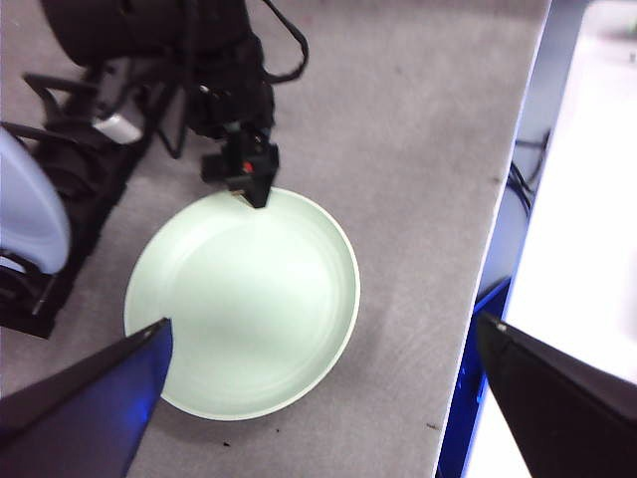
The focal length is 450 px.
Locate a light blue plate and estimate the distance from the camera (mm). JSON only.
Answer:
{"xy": [30, 199], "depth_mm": 347}

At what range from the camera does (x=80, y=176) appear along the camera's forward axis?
0.45 m

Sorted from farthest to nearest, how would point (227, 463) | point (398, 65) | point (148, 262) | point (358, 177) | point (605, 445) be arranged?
1. point (398, 65)
2. point (358, 177)
3. point (148, 262)
4. point (227, 463)
5. point (605, 445)

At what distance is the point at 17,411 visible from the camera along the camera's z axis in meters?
0.08

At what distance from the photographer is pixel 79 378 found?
0.09 meters

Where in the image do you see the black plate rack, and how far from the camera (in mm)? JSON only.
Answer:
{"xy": [70, 160], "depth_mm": 447}

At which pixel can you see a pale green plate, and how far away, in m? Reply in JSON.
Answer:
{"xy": [244, 300], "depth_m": 0.397}

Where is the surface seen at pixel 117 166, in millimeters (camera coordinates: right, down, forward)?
(-207, -73, 453)

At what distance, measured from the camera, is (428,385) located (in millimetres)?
351

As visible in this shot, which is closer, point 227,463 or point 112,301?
point 227,463

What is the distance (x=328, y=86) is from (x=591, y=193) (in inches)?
10.65

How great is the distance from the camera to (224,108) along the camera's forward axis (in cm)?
34.2

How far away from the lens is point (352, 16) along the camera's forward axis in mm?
510

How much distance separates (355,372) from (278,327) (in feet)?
0.25

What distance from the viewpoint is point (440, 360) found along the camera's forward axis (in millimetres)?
357

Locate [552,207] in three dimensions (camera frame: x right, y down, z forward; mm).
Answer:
(197, -28, 395)

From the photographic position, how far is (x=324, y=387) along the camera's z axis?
1.188ft

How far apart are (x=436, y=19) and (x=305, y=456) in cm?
45.0

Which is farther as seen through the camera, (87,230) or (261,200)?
(87,230)

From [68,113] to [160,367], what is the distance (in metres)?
0.47
